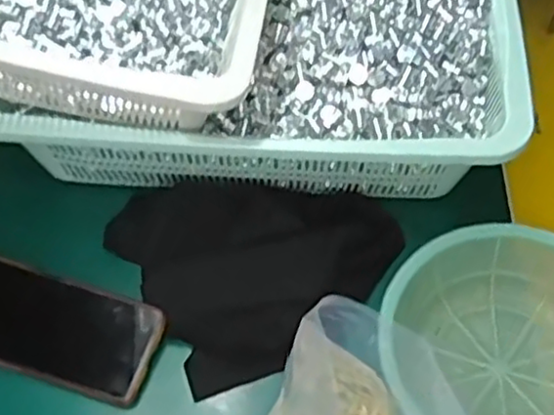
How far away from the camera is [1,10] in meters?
0.56

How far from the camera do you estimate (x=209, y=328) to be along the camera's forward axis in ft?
1.74

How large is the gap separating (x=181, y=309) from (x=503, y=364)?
0.26m

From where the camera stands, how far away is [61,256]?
1.913 ft

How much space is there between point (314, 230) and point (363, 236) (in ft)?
0.13

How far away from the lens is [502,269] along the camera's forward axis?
56.0cm

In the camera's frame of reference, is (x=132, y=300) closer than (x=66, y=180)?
Yes

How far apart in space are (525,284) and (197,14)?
0.35m

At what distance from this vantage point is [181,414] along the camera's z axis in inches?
20.36

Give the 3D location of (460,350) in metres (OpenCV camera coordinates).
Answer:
(0.147, 0.114, 0.536)

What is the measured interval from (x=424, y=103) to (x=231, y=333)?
0.771 feet

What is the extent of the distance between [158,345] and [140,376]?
2.7 centimetres

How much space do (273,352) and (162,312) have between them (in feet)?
0.30

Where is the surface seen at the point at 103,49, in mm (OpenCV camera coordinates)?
(-134, -122, 551)

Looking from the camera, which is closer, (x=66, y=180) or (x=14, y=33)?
(x=14, y=33)

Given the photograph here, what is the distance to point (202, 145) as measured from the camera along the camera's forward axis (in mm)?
502

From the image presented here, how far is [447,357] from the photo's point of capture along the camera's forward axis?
1.742 feet

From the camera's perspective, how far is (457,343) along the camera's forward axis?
1.768 feet

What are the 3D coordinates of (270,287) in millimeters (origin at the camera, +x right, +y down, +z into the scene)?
(-5, 62, 524)

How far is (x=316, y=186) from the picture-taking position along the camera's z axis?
581mm
